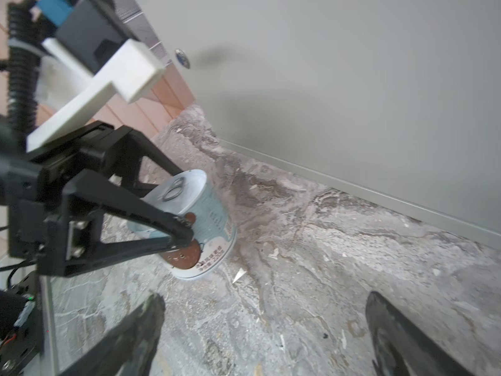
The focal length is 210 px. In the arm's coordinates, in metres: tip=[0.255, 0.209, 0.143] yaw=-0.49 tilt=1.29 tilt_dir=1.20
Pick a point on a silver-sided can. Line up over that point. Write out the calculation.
Silver-sided can: at (186, 193)
Spot straight below the gripper: (317, 354)
Offset right in the image ≈ -0.069 m
Offset up in the image ≈ 0.090 m
Image right, in the arm's axes = (cos(yaw), sin(yaw)) = (cos(-0.49), sin(-0.49)) = (0.882, -0.471)
Image up, in the arm's axes = (-sin(yaw), cos(yaw)) = (0.471, 0.882)
Move = offset right × image right + offset up × image up = -0.069 × (0.882, -0.471) + 0.090 × (0.471, 0.882) = (-0.018, 0.112) m
New position = tip + move = (0.255, 0.209) + (-0.018, 0.112) = (0.237, 0.321) m
Distance to move = √((-0.018)² + 0.112²) = 0.113 m
Lined up before the move (within 0.02 m)? 0.113 ≥ 0.02, so no
